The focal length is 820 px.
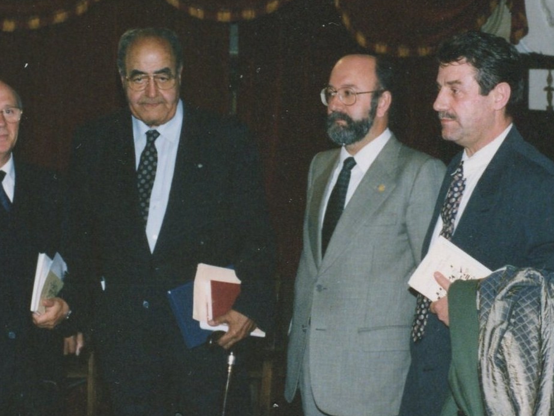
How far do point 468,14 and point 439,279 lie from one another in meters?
3.16

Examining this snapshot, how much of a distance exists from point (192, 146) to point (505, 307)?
4.03 feet

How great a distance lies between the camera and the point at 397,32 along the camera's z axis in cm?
488

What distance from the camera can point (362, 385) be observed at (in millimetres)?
2545

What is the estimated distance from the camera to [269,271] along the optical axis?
2.73 metres

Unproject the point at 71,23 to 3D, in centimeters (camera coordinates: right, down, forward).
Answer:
(-123, -111, 486)

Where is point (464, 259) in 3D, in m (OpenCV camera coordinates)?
(0.47, 0.13, 2.09)

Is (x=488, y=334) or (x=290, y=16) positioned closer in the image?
(x=488, y=334)

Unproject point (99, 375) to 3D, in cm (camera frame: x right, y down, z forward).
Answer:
(-86, 81, 392)

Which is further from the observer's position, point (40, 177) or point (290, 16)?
point (290, 16)

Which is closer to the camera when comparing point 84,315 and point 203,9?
point 84,315

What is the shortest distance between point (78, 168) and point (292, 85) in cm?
253

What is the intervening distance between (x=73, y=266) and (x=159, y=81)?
0.70 metres

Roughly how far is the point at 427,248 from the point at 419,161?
0.34 m

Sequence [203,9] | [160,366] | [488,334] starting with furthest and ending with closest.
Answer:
[203,9] > [160,366] > [488,334]

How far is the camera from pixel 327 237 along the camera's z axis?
8.78 ft

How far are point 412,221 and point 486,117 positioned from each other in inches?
17.9

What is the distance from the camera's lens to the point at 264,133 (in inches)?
202

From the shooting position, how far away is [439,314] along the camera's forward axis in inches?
84.2

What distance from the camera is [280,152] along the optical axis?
515 centimetres

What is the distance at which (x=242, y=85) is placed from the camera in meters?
5.14

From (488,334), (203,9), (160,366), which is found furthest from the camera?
(203,9)

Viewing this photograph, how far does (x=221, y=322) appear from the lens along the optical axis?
2.65 meters
